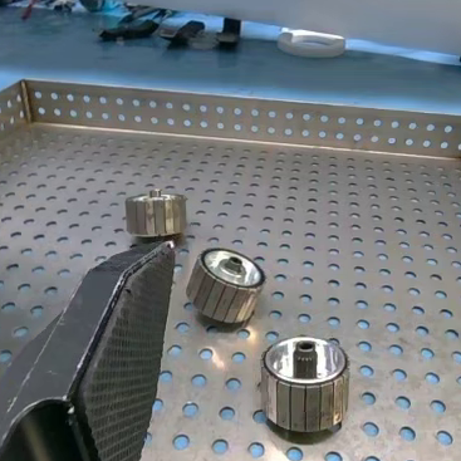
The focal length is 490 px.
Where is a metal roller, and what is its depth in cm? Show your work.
Pixel: (226, 280)
Edges: (191, 273), (258, 297)
Size in pixels = sqrt((258 - 191)**2 + (297 - 273)**2) = 71 px
True size ~ 3.5 cm
Distance from the camera = focal length * true size / size in pixels = 490 * 3.5 / 71 = 24.2 cm
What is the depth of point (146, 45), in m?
0.716
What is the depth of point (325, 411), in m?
0.192
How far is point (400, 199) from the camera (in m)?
0.360
